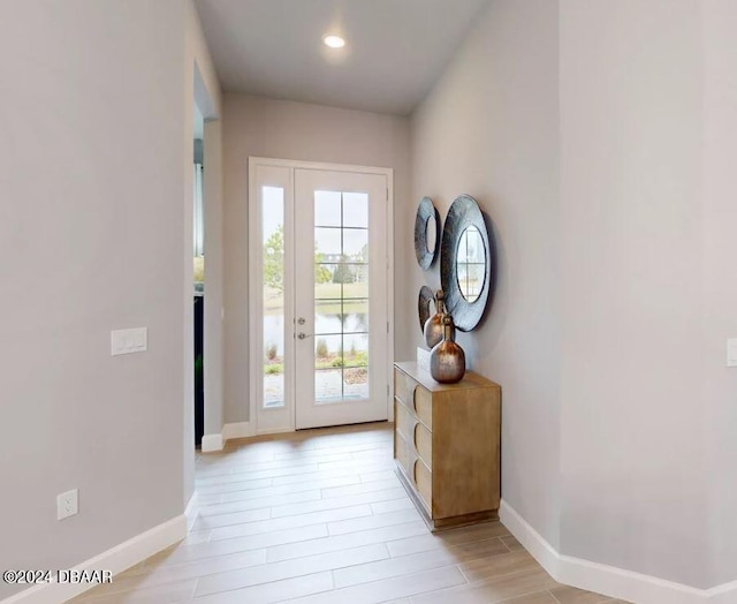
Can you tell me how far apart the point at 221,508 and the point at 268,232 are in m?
2.22

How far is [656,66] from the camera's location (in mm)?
1540

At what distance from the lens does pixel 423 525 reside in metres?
2.13

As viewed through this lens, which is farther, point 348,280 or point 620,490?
point 348,280

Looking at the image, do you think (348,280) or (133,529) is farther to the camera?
(348,280)

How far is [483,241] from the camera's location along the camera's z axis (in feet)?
7.55

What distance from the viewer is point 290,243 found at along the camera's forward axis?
11.4 feet

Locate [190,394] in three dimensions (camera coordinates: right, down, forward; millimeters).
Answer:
(-1046, 545, 2215)

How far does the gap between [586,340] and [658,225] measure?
0.55 m

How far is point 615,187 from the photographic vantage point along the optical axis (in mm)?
1624

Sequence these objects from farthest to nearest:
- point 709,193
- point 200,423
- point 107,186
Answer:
point 200,423, point 107,186, point 709,193

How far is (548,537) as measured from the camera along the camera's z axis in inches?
70.7

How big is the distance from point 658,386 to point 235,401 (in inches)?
120

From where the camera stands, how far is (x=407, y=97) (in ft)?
11.1

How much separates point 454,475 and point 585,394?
84 centimetres

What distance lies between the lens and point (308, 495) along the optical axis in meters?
2.45

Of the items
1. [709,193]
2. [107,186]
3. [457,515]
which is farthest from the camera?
[457,515]

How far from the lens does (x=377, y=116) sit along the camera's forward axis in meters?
3.70

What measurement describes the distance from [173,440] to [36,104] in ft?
5.38

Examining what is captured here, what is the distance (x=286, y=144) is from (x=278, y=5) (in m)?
1.23

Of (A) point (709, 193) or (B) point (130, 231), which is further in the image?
(B) point (130, 231)

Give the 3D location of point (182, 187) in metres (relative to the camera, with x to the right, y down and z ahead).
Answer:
(-1.02, -0.63, 2.06)

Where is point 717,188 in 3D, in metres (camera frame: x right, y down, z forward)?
(1.38, -0.45, 1.49)
